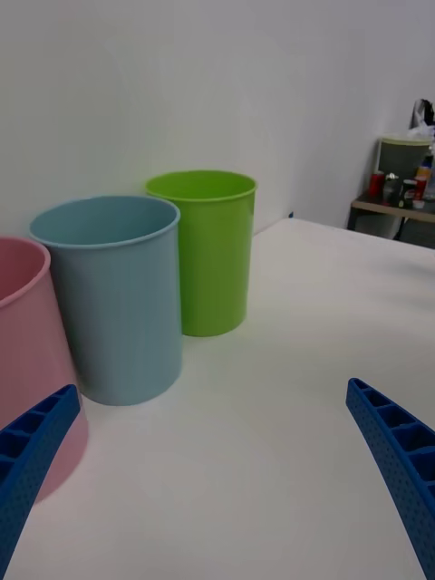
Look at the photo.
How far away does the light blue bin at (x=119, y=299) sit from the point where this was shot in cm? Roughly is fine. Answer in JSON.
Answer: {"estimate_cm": 37}
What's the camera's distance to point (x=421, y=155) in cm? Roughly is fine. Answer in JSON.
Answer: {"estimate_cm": 149}
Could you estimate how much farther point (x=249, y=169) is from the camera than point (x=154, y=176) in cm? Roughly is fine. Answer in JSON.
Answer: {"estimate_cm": 22}
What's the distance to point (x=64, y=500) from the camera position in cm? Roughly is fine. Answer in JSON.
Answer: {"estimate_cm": 35}
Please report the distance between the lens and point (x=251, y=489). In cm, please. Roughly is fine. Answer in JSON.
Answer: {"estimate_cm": 36}
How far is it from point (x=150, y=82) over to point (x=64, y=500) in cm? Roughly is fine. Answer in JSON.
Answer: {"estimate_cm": 53}
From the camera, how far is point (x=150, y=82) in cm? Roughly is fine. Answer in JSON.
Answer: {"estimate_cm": 50}
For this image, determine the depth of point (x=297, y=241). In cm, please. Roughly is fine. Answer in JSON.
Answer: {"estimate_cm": 89}
